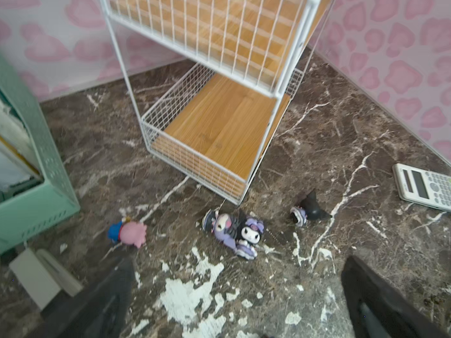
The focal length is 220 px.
### If I put my fingers on the left side of the black figurine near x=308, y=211, from the camera's view, are they between the black figurine and the pink tiny toy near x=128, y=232?
Yes.

### Suppose someone exchanges the positions of the black figurine and the pink tiny toy; where would the black figurine sit relative to the pink tiny toy in the photo, right or left?
Left.

